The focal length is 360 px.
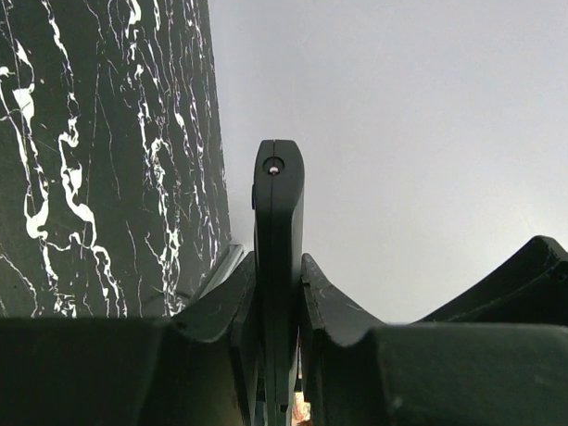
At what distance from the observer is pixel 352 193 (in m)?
0.721

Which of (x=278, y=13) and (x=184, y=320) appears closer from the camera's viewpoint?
(x=184, y=320)

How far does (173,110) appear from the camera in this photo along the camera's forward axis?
441 millimetres

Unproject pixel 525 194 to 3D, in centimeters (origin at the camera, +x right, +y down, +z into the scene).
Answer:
(46.2, -3.6, 68.4)

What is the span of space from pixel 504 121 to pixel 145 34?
23.99 inches

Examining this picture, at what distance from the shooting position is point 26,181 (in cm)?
22.2

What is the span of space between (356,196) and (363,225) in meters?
0.064

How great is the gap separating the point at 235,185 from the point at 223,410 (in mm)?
686

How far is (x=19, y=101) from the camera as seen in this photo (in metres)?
0.219

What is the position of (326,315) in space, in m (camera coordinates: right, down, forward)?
(0.010, 0.024, 0.083)

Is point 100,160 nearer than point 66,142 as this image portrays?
No

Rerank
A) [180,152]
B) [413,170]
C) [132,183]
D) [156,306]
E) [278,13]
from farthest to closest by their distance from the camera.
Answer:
[413,170]
[278,13]
[180,152]
[156,306]
[132,183]

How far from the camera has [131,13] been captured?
348 mm

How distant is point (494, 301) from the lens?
0.195 m

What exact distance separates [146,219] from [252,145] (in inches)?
14.70

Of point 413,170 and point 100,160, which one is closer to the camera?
point 100,160

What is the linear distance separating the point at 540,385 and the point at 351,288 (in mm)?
784

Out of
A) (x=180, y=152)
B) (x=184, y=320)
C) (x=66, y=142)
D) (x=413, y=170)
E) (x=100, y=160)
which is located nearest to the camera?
(x=184, y=320)

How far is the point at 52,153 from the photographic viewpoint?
0.801 ft

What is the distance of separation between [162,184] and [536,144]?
0.653 meters

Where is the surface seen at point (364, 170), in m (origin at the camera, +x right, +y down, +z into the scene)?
(0.157, -0.082, 0.705)

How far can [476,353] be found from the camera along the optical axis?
32mm

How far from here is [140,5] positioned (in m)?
0.365
